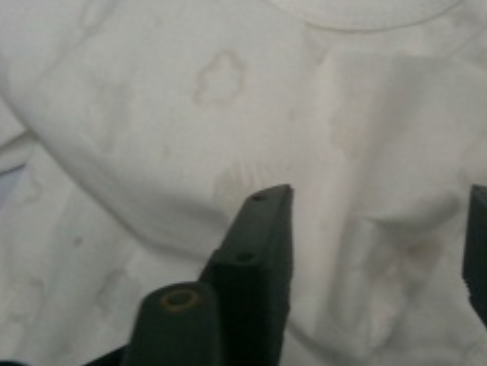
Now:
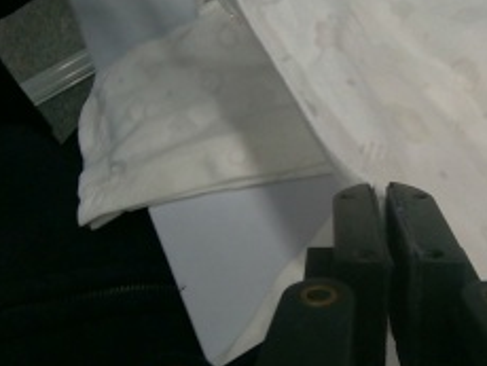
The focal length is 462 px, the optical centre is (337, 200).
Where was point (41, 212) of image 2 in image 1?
out of view
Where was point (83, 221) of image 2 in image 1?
out of view
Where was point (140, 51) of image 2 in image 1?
out of view
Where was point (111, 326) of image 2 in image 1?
out of view
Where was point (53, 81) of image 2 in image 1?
out of view
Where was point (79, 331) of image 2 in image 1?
out of view
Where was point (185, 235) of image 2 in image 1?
out of view
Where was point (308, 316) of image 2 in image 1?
on the gripper
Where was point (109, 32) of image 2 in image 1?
out of view
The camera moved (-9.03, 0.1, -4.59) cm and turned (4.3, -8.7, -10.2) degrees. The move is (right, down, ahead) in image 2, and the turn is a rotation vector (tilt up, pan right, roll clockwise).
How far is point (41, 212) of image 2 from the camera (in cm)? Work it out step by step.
In image 1: out of view, so can't triangulate
Depth ≈ 24.4 cm
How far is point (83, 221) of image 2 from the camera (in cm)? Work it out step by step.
In image 1: out of view, so can't triangulate
Depth ≈ 22.8 cm
